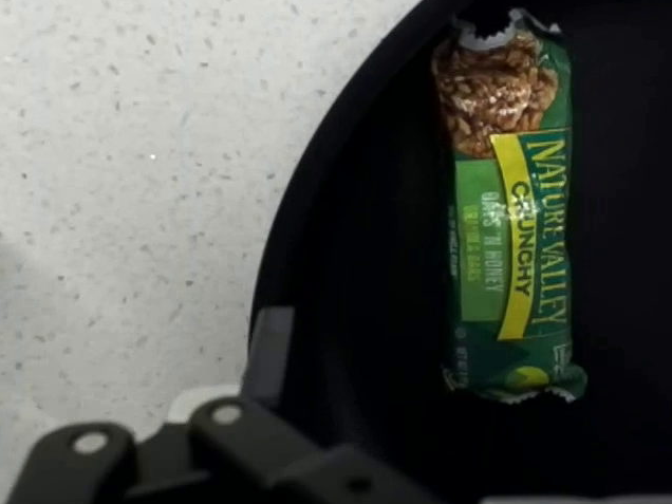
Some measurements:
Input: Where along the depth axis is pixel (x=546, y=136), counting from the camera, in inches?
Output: 8.8 in
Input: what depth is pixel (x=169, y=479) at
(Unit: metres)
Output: 0.109 m
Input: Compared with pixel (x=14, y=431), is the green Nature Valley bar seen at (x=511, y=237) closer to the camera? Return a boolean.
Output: true
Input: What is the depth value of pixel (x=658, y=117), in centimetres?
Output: 24.4 cm
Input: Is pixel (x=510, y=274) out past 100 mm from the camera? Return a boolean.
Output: true
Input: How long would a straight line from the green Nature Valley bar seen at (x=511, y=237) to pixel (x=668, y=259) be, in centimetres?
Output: 6.7 cm
